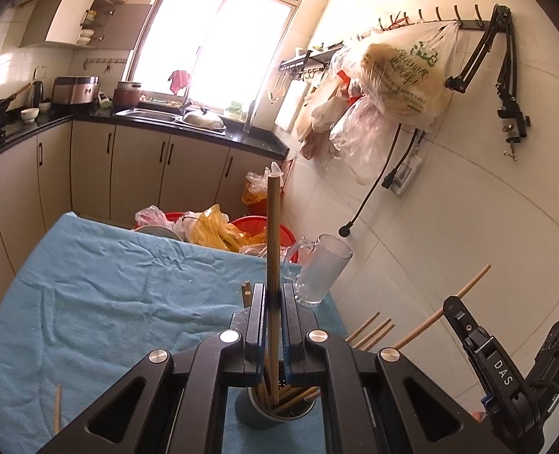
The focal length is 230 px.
Could you figure out which of the spot at pixel (464,234) and the spot at pixel (431,214) is farther away?
Answer: The spot at pixel (431,214)
Is the spot at pixel (258,389) in excess of 14 inches from the lens? Yes or no?
Answer: No
Please estimate how far the spot at pixel (196,207) lies from the spot at pixel (431,214).
Answer: ~52.5 inches
